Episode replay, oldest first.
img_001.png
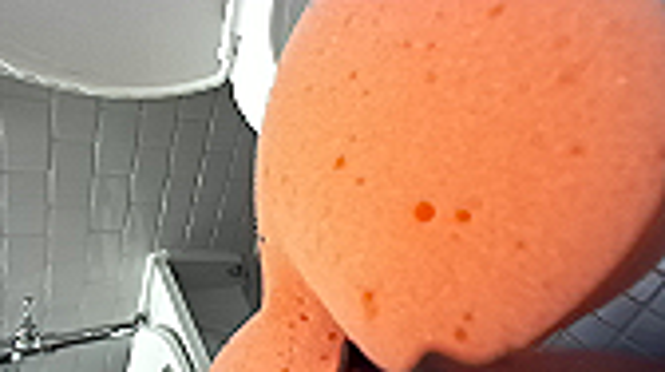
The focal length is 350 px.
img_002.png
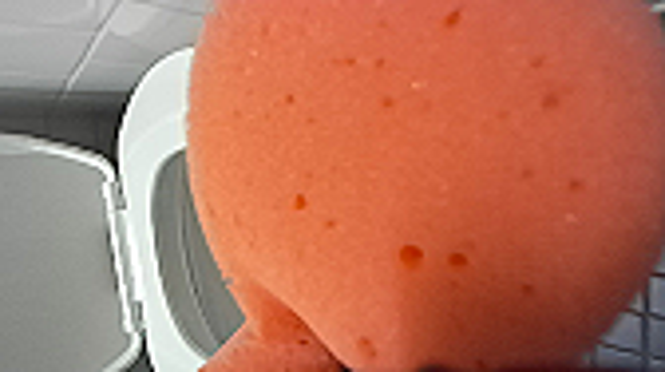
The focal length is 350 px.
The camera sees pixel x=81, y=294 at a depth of 465 millimetres.
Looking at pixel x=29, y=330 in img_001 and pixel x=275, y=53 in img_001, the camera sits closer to pixel x=275, y=53 in img_001.
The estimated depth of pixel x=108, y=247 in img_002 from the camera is 482 millimetres.
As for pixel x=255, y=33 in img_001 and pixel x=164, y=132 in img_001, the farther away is pixel x=164, y=132 in img_001.
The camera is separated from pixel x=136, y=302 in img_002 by 467 millimetres.
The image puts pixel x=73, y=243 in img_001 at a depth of 810 millimetres.
